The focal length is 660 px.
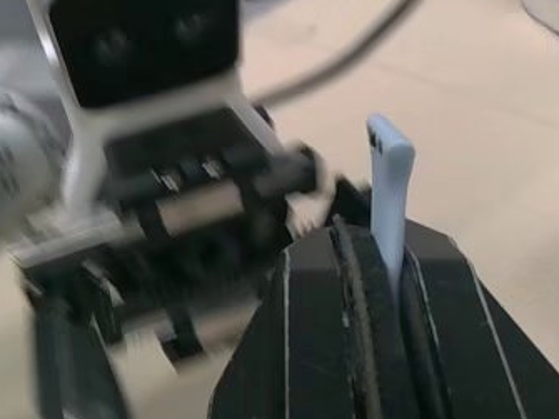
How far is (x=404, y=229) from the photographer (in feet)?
0.271

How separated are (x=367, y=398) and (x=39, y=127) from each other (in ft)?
0.704

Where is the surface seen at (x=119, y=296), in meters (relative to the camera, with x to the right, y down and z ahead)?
(-0.040, 0.021, 0.163)

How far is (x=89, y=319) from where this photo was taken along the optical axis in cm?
16.3

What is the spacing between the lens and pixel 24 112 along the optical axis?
0.795 feet

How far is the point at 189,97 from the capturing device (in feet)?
0.533

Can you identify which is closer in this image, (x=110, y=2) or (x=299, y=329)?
(x=299, y=329)

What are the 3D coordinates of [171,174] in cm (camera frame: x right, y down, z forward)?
(-2.6, -0.8, 15.4)

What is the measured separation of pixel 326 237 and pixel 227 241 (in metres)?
0.086

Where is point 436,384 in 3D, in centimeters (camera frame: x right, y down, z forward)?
(1.5, 1.7, 6.3)

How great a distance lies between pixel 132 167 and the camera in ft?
0.511

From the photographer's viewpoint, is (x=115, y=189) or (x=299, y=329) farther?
(x=115, y=189)

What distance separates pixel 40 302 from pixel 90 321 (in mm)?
13

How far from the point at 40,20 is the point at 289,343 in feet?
0.339

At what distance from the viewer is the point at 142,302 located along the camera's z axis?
0.547 ft

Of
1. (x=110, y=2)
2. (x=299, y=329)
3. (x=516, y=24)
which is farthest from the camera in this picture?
(x=516, y=24)

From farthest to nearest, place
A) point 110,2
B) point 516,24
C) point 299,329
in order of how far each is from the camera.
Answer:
point 516,24 > point 110,2 > point 299,329

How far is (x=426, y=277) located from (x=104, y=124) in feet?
0.358

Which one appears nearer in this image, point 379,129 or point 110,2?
point 379,129

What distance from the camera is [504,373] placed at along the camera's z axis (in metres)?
0.064

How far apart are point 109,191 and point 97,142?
0.048 ft

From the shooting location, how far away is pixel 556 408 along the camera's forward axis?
0.063m

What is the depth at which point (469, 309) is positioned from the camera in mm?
70
